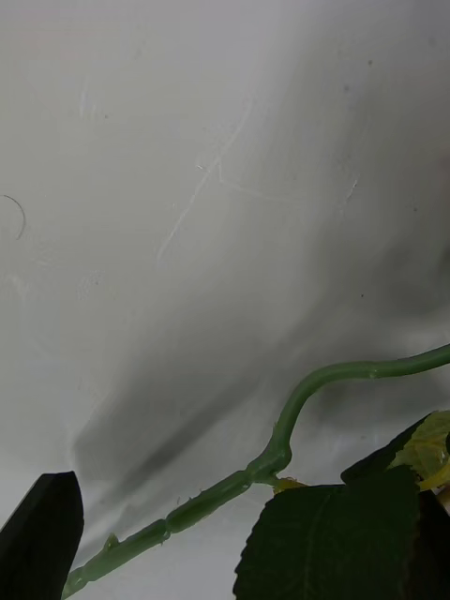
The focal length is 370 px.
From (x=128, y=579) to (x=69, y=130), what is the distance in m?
0.147

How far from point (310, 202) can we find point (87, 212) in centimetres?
5.4

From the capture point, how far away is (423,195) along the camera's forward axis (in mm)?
95

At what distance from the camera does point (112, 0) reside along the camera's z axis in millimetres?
74

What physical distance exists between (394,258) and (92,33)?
89 millimetres

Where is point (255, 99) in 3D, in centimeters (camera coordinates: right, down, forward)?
(0.8, -4.6, 8.3)

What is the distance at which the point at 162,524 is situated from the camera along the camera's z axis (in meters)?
0.121

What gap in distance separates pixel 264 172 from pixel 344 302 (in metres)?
0.042

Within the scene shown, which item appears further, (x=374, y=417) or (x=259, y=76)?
(x=374, y=417)

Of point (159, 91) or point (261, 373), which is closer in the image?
point (159, 91)

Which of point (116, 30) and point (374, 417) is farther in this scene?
point (374, 417)

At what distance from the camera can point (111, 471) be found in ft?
0.372

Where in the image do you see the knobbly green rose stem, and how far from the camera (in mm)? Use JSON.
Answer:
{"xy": [271, 458], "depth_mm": 118}

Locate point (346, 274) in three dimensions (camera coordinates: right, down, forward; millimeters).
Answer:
(34, -7, 100)

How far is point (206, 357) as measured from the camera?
0.104m

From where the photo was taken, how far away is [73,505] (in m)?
0.095

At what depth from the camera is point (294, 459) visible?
0.121 m

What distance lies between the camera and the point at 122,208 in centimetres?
8.8
